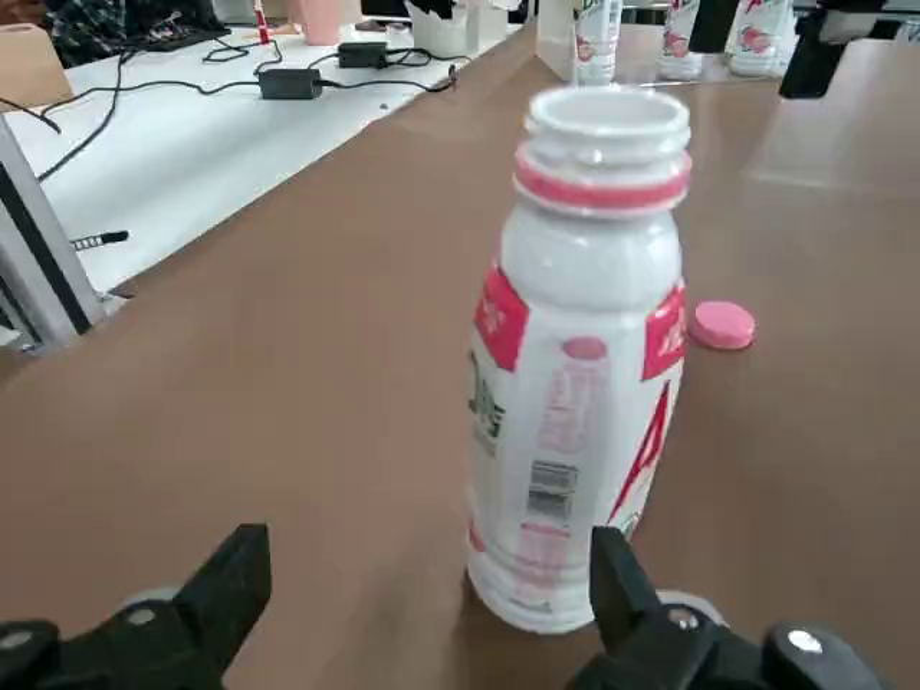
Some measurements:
How wide is the bottle located at (x=577, y=373) from the gripper's point of view?
61mm
Checking: how far is the bottle located at (x=577, y=373) from my camera right now?
144mm
